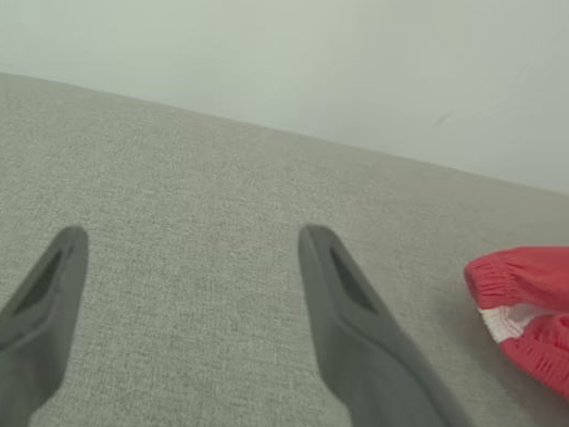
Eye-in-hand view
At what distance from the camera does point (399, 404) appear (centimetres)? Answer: 7.2 cm
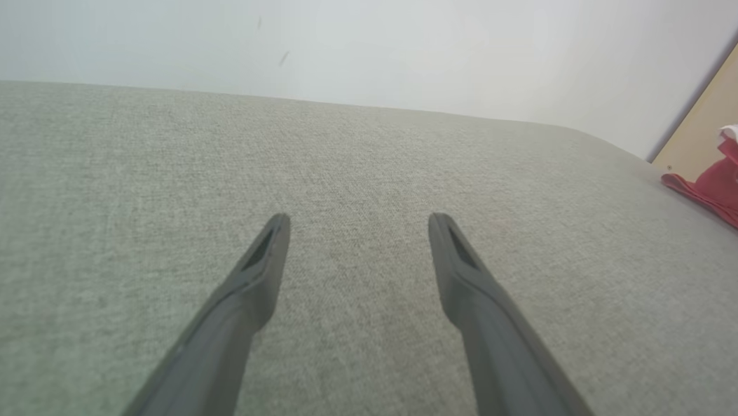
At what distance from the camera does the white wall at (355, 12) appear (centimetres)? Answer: 44.6 cm
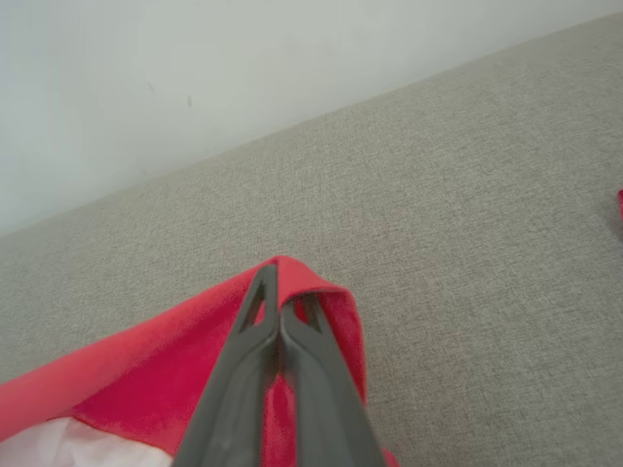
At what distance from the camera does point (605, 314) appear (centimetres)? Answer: 16.9 cm
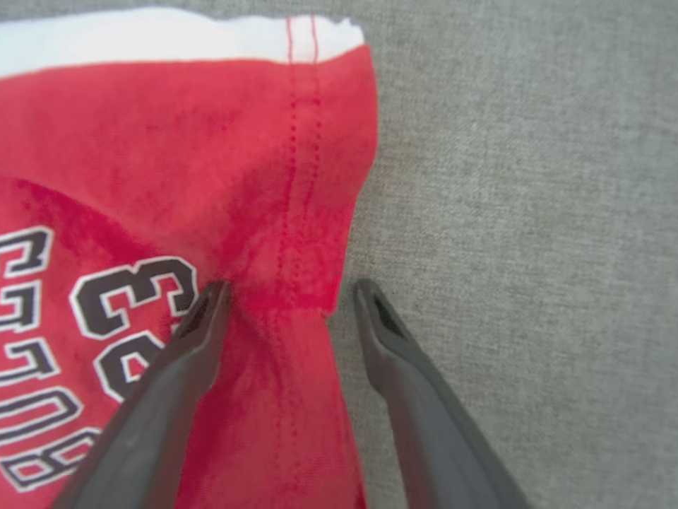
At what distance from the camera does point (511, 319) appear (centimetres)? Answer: 9.7 cm
